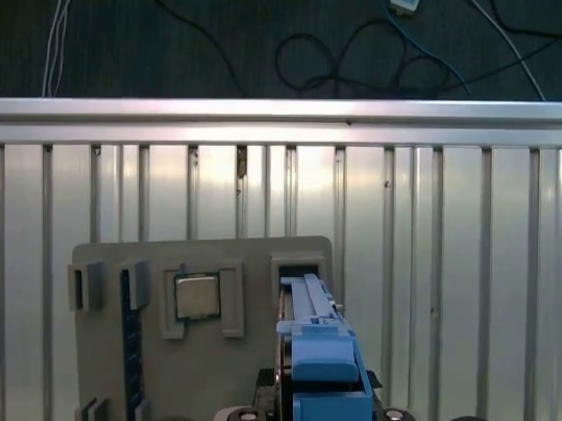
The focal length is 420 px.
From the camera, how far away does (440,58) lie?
3.887ft

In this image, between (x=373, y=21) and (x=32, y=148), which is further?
(x=373, y=21)

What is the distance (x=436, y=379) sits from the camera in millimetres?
332

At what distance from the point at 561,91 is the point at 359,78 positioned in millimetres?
585

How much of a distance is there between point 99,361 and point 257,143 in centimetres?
21.7

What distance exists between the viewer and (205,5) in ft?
3.924

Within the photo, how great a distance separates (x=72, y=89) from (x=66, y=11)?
0.731 ft

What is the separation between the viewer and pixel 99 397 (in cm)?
32.6

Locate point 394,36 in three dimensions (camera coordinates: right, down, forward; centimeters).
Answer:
(32.4, -49.3, 118.7)

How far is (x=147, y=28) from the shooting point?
1.199m

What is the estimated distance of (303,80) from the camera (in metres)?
1.186

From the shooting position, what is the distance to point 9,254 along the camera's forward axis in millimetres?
339

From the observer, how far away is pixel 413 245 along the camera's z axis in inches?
13.26

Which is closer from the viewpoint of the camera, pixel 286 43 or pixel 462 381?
pixel 462 381

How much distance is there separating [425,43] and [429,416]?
3.649 feet

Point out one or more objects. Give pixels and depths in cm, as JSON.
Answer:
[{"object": "slatted worktop", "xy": [496, 286], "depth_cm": 33.2}]

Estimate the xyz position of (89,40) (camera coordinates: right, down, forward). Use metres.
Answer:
(-0.549, -0.488, 1.204)
